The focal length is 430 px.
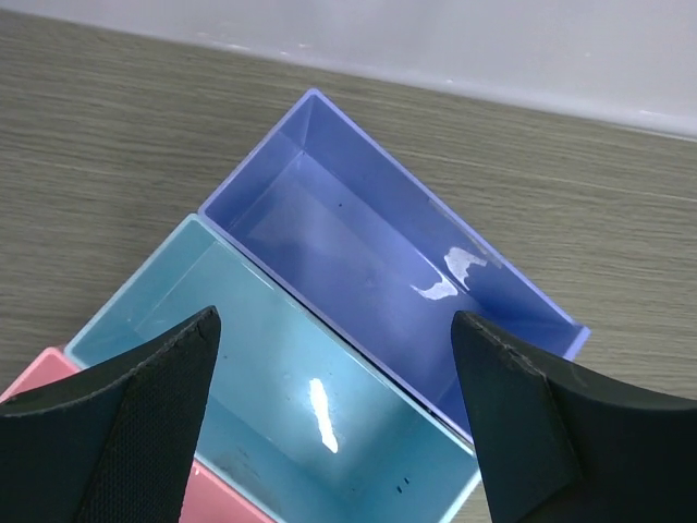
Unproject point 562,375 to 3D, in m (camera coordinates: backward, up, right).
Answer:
(-0.088, -0.023, 0.044)

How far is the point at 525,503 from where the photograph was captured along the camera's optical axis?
0.305 ft

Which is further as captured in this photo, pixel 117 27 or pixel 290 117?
pixel 117 27

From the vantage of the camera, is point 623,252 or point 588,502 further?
point 623,252

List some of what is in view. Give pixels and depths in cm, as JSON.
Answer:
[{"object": "light blue tray", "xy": [272, 371], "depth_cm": 24.7}, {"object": "purple tray", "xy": [359, 229], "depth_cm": 25.8}]

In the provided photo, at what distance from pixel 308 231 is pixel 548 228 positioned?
15.5 cm

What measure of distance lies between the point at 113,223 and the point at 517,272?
21.5 centimetres

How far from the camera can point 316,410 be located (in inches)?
9.85

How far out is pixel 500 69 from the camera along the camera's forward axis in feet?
0.871

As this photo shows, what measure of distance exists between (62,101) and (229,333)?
0.160m

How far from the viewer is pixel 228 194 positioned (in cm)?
18.6

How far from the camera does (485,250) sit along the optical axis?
198mm

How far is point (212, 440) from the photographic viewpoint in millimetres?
195

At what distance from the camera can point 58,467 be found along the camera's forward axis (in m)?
0.062

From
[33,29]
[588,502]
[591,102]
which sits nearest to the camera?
[588,502]

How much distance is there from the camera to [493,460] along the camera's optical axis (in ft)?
0.364

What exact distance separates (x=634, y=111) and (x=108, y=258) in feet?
1.132

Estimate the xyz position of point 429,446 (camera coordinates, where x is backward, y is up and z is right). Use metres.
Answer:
(-0.226, -0.097, 0.043)
